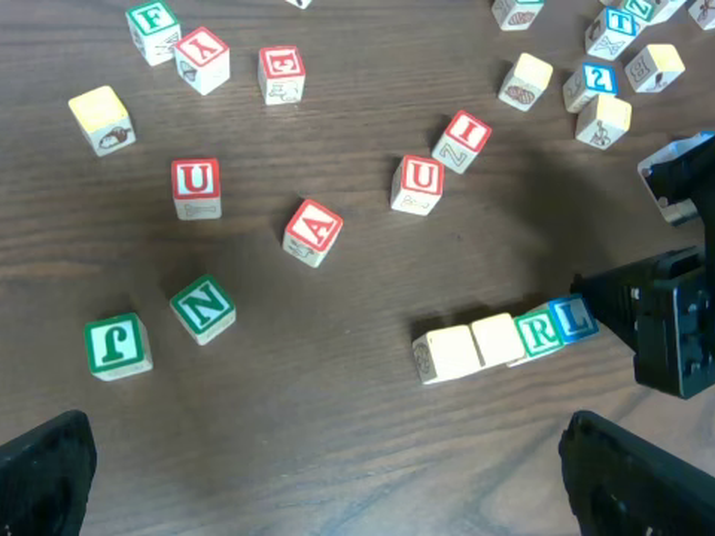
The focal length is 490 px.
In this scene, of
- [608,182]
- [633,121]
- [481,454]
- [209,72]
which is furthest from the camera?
[633,121]

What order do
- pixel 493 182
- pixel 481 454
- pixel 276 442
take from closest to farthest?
pixel 276 442
pixel 481 454
pixel 493 182

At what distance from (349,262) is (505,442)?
0.524 feet

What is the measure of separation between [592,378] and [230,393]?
25.6 centimetres

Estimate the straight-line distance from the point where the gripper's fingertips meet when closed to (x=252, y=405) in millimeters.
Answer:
216

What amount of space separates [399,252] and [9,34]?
0.342 m

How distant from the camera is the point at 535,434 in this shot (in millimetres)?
334

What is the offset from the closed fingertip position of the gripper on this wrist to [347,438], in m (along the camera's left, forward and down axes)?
(-0.001, 0.208, 0.073)

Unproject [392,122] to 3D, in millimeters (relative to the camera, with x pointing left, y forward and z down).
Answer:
(-28, 401, -119)

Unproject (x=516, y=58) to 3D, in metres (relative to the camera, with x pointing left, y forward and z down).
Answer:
(-0.148, 0.463, -0.196)

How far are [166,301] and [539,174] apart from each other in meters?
0.314

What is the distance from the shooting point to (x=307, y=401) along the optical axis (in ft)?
1.001

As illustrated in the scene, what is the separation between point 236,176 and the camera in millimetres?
350

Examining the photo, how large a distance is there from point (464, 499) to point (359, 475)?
68mm

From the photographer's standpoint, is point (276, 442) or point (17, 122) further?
point (17, 122)

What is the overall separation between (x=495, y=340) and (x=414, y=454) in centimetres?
8.9

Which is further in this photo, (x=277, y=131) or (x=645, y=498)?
(x=277, y=131)

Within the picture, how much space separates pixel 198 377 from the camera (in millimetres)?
295

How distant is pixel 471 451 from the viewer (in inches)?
12.56

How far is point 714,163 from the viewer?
249 mm

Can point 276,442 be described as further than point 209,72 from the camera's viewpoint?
No

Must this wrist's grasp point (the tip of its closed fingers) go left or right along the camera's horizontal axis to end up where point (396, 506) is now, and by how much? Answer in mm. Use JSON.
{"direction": "right", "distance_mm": 31}

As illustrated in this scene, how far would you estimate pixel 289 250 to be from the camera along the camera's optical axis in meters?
0.336

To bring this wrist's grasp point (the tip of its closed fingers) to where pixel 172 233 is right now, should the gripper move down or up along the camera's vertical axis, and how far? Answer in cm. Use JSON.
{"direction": "up", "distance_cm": 5.8}

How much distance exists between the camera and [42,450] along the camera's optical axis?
0.248ft

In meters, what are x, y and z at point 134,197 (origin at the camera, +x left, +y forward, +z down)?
(0.156, 0.327, -0.049)

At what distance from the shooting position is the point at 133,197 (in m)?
0.327
